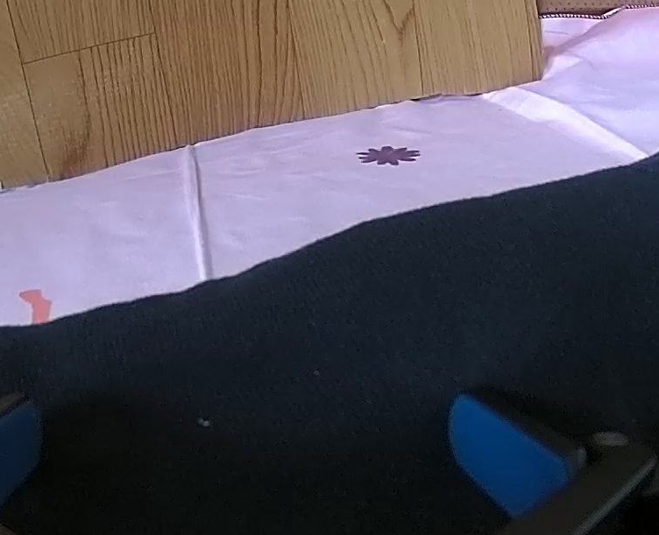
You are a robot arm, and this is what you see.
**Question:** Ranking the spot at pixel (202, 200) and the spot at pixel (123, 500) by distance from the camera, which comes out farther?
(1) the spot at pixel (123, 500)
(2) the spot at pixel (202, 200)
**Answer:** (2)

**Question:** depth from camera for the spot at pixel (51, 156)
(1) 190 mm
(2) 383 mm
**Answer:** (2)

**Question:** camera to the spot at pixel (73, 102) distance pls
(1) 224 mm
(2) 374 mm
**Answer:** (2)

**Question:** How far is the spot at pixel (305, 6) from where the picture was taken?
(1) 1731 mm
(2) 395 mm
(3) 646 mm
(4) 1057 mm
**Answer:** (2)

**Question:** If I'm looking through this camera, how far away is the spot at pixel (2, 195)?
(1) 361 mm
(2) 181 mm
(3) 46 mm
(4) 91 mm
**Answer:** (1)

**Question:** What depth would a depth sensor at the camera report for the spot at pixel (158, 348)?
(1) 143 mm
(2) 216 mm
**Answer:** (1)

